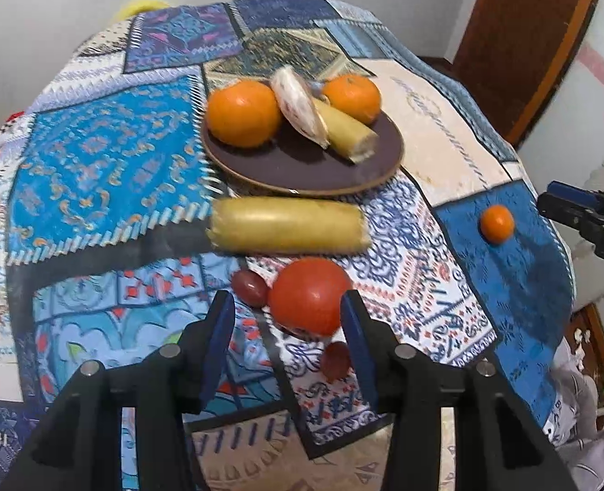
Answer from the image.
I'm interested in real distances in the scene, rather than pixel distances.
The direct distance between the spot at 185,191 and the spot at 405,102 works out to 11.5 inches.
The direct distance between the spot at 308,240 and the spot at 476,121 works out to 13.8 inches.
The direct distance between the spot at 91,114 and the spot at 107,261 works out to 8.5 inches.
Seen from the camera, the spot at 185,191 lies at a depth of 8.1 inches.
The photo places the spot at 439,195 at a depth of 9.8 inches.
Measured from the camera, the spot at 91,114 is 9.7 inches away.
